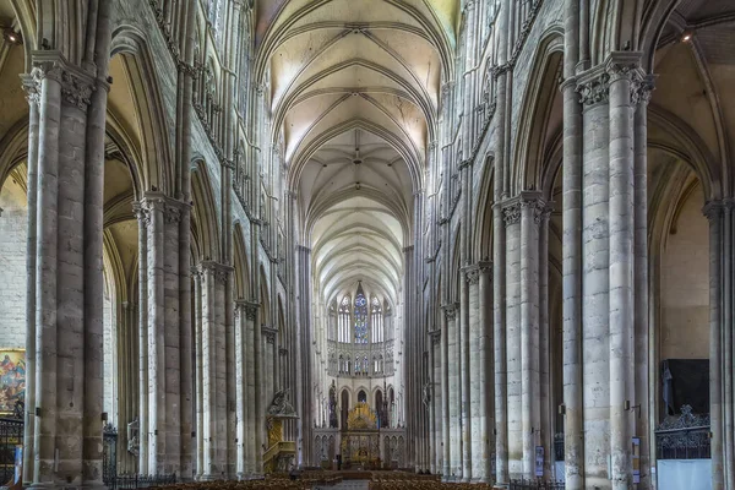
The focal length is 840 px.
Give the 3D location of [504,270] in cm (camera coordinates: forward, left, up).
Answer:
(2706, -440, -81)

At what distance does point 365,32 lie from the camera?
47.6 m

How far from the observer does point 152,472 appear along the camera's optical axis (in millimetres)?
22500

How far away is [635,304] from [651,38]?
567cm

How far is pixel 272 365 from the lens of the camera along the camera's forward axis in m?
49.5

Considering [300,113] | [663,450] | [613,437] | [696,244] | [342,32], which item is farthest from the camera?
[300,113]

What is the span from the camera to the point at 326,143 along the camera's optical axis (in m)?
63.5

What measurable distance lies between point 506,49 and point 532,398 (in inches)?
431

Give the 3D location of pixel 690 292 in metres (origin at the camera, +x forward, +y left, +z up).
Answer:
(32.31, -12.43, -1.82)

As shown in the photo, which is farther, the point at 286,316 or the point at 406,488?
the point at 286,316

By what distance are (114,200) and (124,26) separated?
53.3ft

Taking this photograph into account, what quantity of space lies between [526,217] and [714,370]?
6.98 meters

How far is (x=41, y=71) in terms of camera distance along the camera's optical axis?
1614 cm

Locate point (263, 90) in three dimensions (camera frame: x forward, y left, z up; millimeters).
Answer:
(46062, 5681, 8504)

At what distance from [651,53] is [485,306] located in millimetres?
15032

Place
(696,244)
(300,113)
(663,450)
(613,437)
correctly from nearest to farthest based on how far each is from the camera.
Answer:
1. (613,437)
2. (663,450)
3. (696,244)
4. (300,113)

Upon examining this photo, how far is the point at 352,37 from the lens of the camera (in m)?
48.7

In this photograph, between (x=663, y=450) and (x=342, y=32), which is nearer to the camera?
(x=663, y=450)

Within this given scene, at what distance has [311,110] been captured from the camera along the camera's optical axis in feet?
187

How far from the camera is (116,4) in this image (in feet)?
63.1

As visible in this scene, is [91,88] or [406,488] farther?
[406,488]

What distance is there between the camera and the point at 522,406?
78.4ft

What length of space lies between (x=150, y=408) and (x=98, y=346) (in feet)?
22.3
